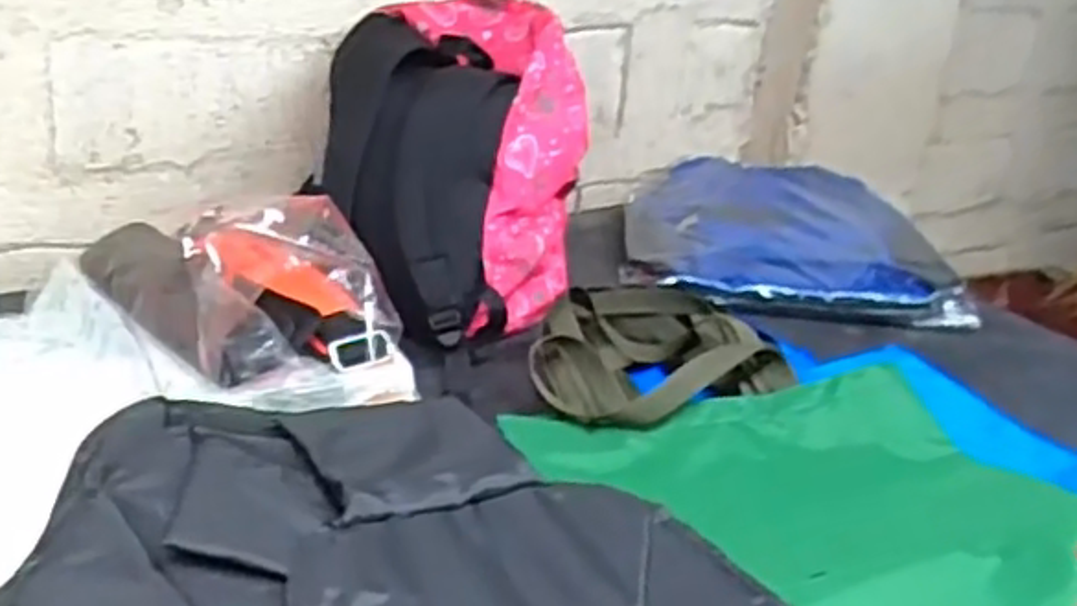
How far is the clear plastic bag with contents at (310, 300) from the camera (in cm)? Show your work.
Endpoints: (178, 234), (413, 397)
Real size ≈ 23.8 cm
Size in pixels = sqrt((413 - 178)^2 + (397 - 234)^2) = 286 px
Focal length ≈ 1080 px
Distance from the camera = focal length * real size / size in pixels = 1080 * 23.8 / 286 = 89.9 cm
